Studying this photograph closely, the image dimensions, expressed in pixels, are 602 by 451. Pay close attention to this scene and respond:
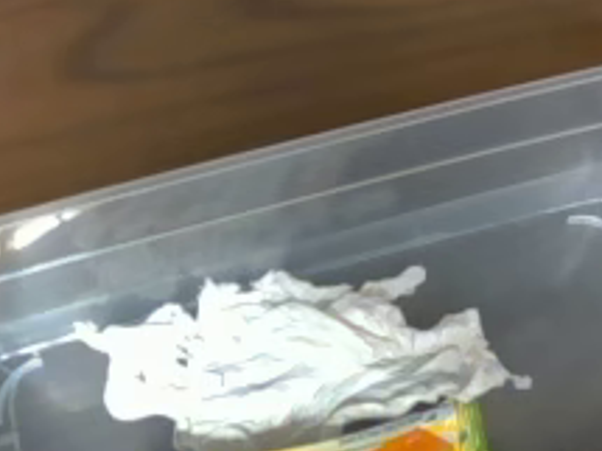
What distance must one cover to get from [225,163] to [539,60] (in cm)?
20.6

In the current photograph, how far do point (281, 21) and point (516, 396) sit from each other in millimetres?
220

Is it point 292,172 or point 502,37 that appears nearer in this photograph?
point 292,172

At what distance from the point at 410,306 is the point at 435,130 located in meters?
0.088

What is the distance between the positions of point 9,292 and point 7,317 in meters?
0.021

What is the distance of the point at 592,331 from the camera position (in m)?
0.386

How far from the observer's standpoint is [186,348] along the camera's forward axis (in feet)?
1.224

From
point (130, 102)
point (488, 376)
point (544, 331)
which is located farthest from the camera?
point (130, 102)

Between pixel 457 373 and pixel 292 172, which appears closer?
pixel 292 172

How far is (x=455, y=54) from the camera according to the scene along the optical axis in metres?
0.455

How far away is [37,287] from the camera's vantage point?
0.345 meters

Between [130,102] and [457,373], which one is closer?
[457,373]

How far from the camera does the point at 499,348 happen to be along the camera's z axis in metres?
0.382

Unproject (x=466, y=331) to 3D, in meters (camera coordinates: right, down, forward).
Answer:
(0.066, 0.043, 0.360)

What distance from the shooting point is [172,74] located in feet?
1.485

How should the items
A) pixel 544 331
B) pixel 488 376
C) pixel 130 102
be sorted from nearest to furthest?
pixel 488 376
pixel 544 331
pixel 130 102

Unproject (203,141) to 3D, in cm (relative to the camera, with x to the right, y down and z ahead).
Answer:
(-4.6, -3.9, 43.5)

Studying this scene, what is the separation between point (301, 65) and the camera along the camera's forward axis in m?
0.453

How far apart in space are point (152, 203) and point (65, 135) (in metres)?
0.138

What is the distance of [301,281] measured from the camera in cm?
38.0

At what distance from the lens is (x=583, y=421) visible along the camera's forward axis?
37.0cm

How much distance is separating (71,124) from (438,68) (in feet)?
0.589

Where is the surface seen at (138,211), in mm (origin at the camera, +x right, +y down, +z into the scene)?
(-56, -5, 320)
